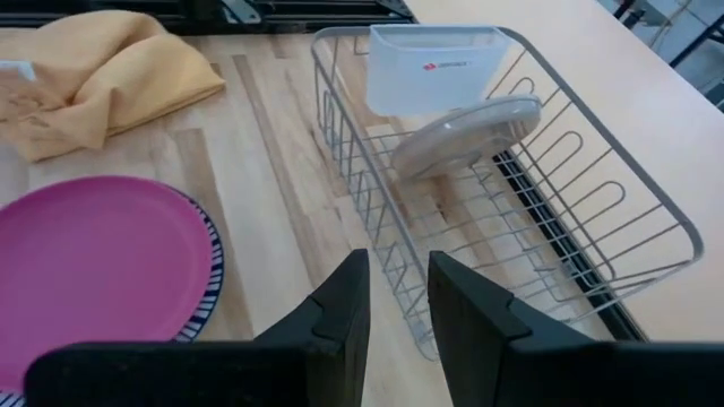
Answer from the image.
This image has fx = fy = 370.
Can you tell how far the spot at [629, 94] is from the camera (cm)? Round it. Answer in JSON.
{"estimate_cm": 84}

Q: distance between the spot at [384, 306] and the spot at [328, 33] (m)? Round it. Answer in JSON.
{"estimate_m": 0.31}

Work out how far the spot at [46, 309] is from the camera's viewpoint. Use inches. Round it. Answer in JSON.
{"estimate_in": 12}

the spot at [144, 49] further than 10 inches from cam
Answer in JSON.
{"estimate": true}

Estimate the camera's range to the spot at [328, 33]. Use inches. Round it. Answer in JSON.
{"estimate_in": 16}

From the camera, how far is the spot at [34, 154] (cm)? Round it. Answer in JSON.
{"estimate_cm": 39}

